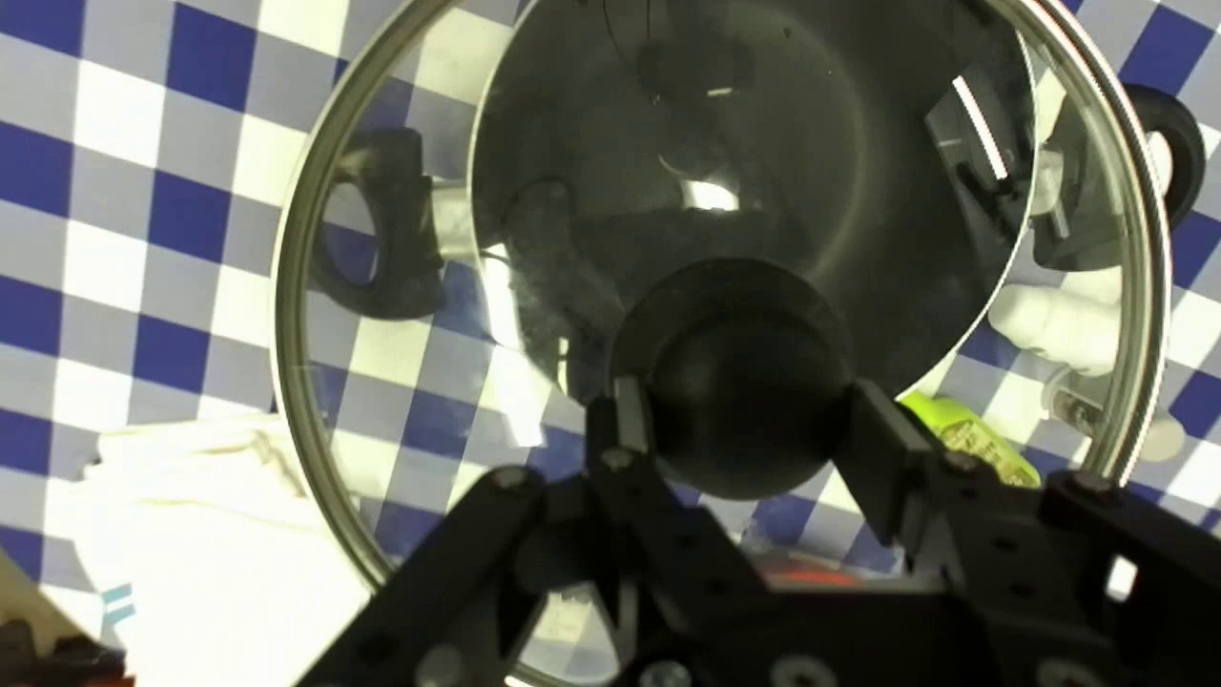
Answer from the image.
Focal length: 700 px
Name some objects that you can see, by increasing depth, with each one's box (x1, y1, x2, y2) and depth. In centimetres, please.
- black cooking pot: [315, 0, 1033, 403], 22.2 cm
- white plastic bottle: [988, 285, 1120, 376], 41.5 cm
- green packet: [900, 391, 1041, 489], 44.7 cm
- white cloth: [75, 415, 369, 687], 45.8 cm

